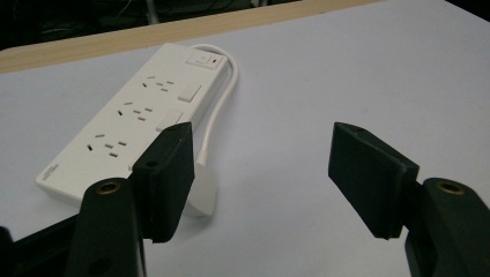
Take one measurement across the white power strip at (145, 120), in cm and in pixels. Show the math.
True size ~ 21.1 cm
Edges: (68, 201), (211, 53)
Size in the image = sqrt((211 - 68)**2 + (201 - 53)**2) = 206 px
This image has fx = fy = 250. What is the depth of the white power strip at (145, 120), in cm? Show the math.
Distance = focal length * true size / size in the image = 250 * 21.1 / 206 = 25.6 cm
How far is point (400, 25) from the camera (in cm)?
43.1
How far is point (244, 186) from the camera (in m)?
0.228
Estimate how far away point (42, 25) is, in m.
1.622
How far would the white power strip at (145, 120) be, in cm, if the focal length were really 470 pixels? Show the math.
Distance = focal length * true size / size in the image = 470 * 21.1 / 206 = 48.1 cm
